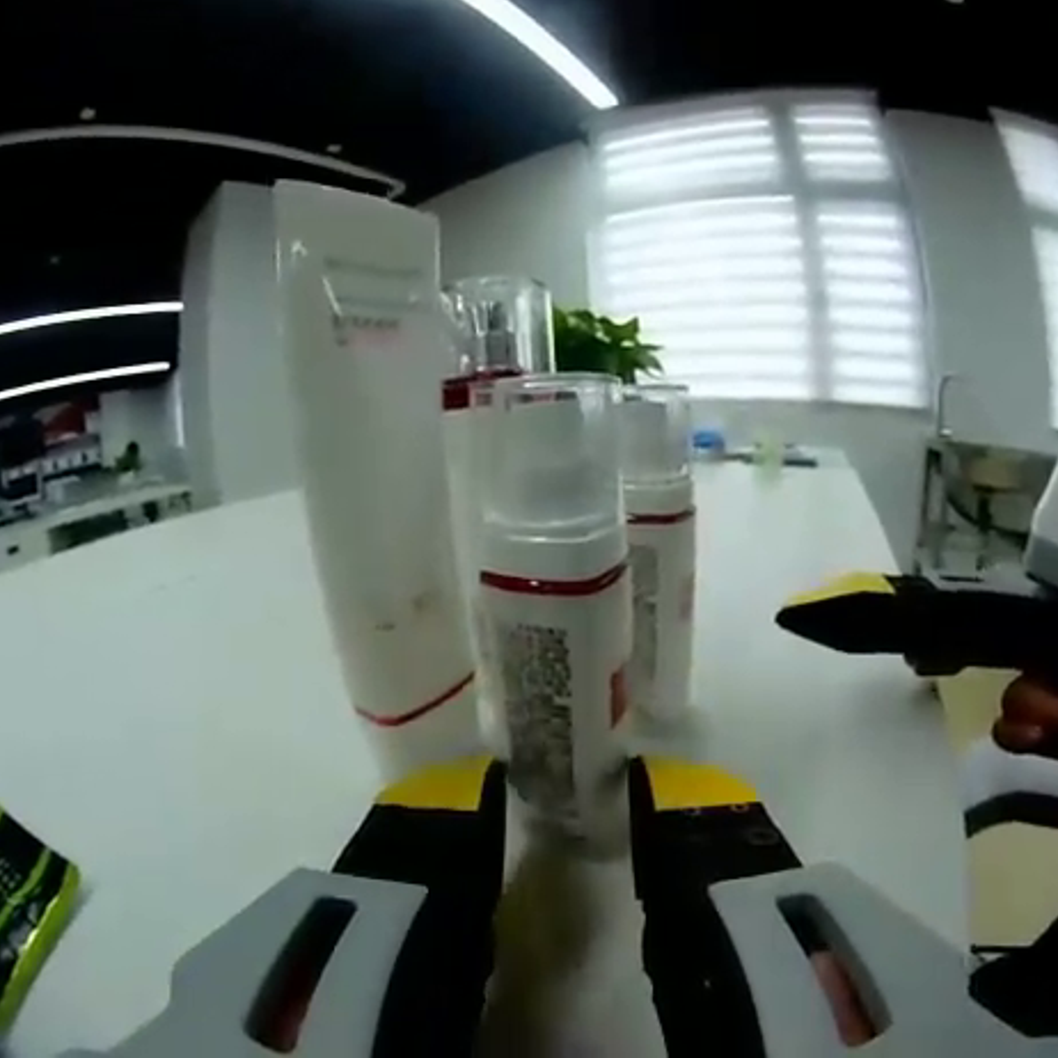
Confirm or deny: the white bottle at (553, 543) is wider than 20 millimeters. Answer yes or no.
yes
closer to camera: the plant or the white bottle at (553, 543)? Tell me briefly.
Going with the white bottle.
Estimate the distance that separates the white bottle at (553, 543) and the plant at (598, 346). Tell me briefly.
It's about 899 millimeters.
